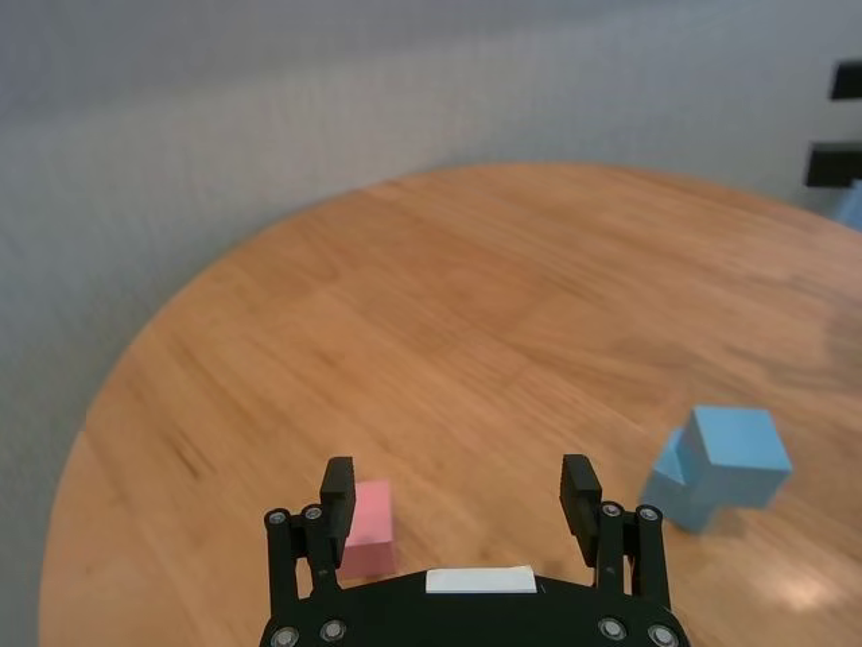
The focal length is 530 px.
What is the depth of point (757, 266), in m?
0.400
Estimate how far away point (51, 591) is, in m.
0.240
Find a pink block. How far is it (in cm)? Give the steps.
Position in the image: (369, 549)
Edges: (361, 482), (367, 575)
Apparent size = √((367 - 361)² + (575 - 482)²) = 93 px
True size ≈ 4.1 cm
Distance from the camera = focal length · true size / apparent size = 530 · 4.1 / 93 = 23.4 cm
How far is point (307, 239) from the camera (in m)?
0.460
